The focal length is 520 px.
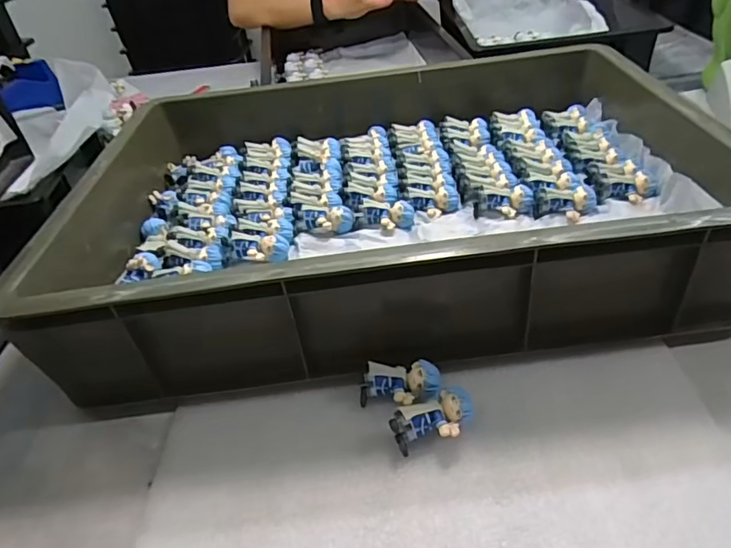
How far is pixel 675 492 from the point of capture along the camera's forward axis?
326 mm

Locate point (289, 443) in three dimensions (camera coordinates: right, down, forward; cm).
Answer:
(-5.8, 13.0, 40.4)

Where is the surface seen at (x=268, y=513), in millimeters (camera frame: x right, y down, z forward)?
(-66, 164, 362)

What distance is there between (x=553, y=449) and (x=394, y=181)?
1.105 feet

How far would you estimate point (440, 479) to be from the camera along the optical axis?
0.360m

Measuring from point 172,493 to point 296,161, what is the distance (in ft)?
1.340

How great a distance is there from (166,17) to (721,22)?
5.674 feet

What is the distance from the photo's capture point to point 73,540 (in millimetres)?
375

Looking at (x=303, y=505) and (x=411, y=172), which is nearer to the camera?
(x=303, y=505)

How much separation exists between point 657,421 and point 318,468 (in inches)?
9.77

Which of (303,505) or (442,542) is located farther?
(303,505)

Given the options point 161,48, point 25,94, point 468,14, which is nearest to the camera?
point 25,94

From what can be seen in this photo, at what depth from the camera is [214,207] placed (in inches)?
23.38

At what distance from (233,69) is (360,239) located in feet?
2.948

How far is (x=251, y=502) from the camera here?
0.370 m

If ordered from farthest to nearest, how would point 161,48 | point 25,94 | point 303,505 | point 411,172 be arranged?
point 161,48 > point 25,94 > point 411,172 > point 303,505

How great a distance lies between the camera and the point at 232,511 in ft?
1.201

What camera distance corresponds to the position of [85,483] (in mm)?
412

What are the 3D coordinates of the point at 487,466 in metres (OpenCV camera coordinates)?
(0.085, 0.134, 0.361)

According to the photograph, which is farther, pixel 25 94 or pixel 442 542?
pixel 25 94

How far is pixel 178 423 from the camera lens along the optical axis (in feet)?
1.406

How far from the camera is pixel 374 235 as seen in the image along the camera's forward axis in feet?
1.784

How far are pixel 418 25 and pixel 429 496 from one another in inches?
39.05
